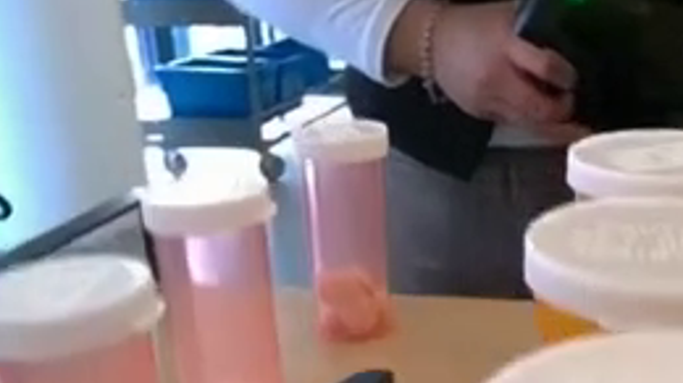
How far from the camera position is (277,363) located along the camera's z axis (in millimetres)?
223

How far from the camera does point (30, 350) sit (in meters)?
0.15

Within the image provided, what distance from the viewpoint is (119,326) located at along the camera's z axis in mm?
154

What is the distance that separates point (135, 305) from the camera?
0.505 feet

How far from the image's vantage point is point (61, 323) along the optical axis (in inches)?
6.02
